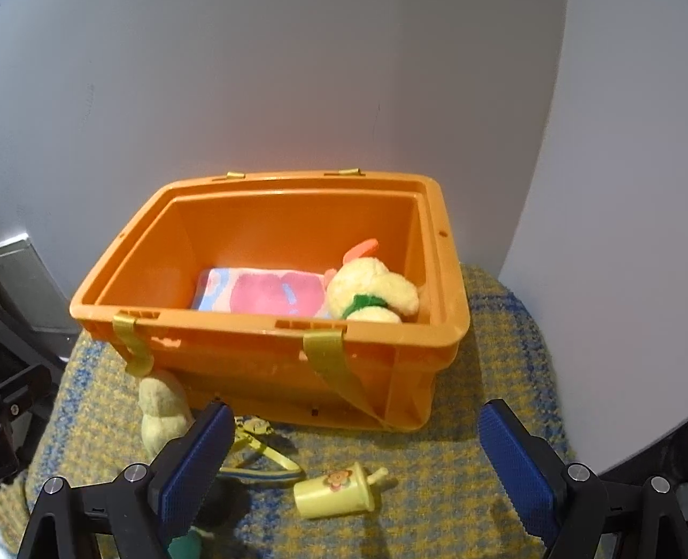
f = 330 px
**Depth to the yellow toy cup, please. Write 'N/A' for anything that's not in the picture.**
Approximately 205 mm

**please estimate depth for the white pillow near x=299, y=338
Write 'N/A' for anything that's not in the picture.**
N/A

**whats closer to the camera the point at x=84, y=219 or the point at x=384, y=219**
The point at x=384, y=219

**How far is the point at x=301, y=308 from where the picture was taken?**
Approximately 347 mm

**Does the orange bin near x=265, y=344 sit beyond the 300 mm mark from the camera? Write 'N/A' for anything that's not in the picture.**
No

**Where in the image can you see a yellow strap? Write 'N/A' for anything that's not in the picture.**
x=260, y=445

